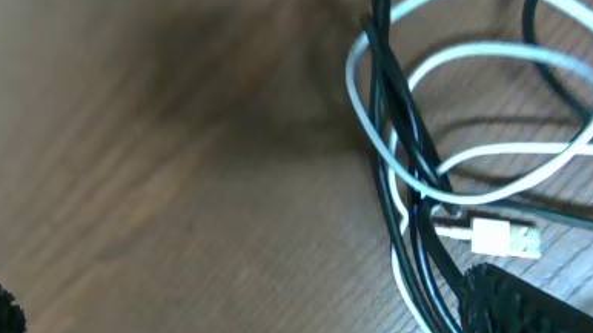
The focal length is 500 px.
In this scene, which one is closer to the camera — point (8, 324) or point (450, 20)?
point (8, 324)

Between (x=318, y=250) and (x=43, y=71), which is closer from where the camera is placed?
(x=318, y=250)

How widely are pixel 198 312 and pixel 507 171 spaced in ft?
0.507

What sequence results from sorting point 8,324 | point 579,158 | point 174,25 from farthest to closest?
point 174,25 > point 579,158 > point 8,324

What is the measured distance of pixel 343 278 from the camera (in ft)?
0.766

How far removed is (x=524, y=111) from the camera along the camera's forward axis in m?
0.217

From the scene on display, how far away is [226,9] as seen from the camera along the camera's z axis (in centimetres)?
24.2

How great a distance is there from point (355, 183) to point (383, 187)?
1.2cm

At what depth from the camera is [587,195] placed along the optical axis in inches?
8.43

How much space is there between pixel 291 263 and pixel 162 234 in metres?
0.067

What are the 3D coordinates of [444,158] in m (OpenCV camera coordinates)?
(0.063, -0.004, 0.224)

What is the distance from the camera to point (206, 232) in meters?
0.246

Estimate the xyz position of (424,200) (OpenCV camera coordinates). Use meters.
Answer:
(0.052, 0.014, 0.218)

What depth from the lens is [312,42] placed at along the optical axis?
23.4 centimetres

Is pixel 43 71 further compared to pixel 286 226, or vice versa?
pixel 43 71

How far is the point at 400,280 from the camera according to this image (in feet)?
0.750

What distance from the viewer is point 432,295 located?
0.221 m

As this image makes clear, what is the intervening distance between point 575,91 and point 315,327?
0.149 m

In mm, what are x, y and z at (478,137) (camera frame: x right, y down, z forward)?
(76, -13, 221)

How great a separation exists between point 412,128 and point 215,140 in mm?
93

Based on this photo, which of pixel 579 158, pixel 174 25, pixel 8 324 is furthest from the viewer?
pixel 174 25

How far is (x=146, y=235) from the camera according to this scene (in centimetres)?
25.2

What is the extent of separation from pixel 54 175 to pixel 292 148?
13.5 cm
